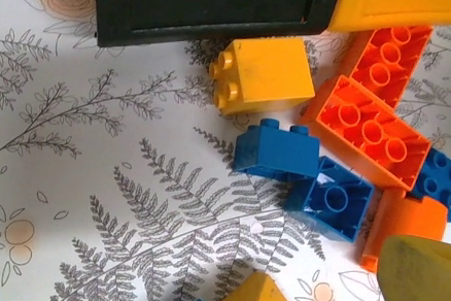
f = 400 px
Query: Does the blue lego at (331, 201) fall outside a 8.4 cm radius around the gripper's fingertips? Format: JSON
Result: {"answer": true}
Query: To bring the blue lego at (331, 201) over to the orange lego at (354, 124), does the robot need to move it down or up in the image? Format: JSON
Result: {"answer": "up"}
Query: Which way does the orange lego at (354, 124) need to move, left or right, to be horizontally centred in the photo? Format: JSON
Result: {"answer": "left"}
